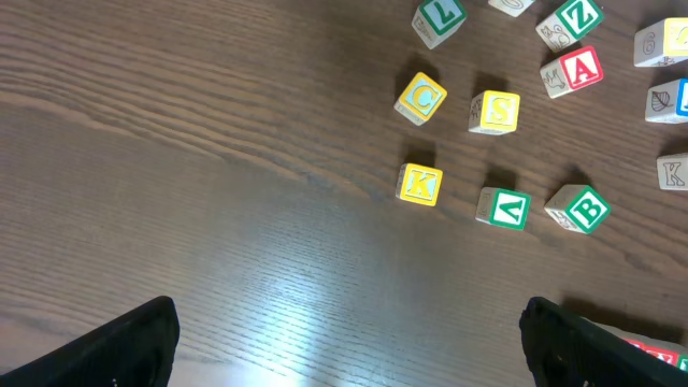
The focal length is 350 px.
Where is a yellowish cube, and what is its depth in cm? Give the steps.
Pixel: (419, 183)
Edges: (398, 180), (439, 188)
Span in pixels = √((439 - 398)² + (188 - 180)²) = 42 px
Actual span ≈ 3.4 cm
Depth = focal length · actual span / span in pixels = 350 · 3.4 / 42 = 28.3 cm
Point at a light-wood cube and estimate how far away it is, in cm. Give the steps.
Pixel: (576, 208)
Edges: (561, 226), (595, 191)
Span in pixels = √((595 - 561)² + (226 - 191)²) = 49 px
Actual span ≈ 4.0 cm
Depth = focal length · actual span / span in pixels = 350 · 4.0 / 49 = 28.6 cm
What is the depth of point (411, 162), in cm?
31.5
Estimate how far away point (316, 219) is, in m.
0.32
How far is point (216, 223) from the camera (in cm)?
31.8
